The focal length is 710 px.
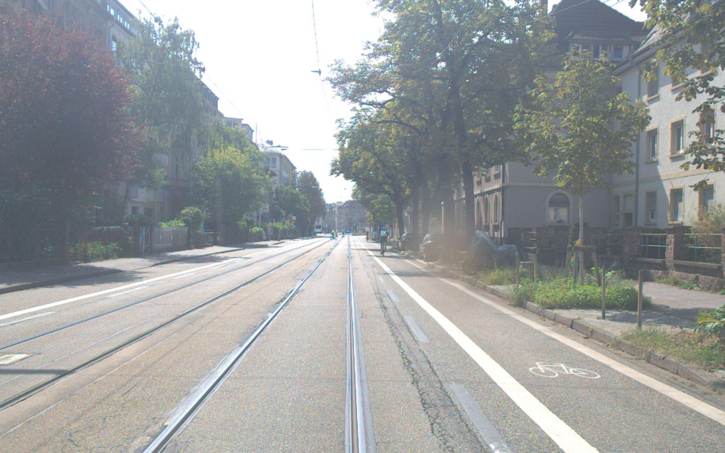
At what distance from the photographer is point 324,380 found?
7273 millimetres

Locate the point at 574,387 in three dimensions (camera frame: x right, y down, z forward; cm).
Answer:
(221, 160, 734)

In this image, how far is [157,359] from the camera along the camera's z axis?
27.2ft

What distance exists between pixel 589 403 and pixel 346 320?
622cm

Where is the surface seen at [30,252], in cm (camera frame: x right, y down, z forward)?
(-1145, 85, 2438)

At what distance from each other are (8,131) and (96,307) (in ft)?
39.8

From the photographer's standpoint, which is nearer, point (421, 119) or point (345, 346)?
point (345, 346)

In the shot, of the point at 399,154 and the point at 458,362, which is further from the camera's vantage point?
the point at 399,154

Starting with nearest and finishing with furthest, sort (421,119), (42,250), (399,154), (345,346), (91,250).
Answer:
(345,346) → (42,250) → (91,250) → (421,119) → (399,154)

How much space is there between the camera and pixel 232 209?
65636mm

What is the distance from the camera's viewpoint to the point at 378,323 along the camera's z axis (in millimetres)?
11894

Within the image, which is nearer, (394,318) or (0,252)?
(394,318)

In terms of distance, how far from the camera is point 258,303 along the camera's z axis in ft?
48.6

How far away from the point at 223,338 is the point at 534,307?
298 inches

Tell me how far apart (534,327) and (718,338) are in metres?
3.71

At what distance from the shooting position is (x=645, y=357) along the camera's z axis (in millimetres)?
9386

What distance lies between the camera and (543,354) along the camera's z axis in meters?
9.38

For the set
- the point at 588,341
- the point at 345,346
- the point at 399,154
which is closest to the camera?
the point at 345,346

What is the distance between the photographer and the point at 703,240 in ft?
63.1

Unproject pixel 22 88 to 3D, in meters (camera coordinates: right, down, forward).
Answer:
(-12.12, -4.69, 25.21)

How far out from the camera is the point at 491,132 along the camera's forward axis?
31041 mm

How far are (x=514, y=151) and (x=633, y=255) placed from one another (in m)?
9.83

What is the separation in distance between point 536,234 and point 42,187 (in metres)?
21.8
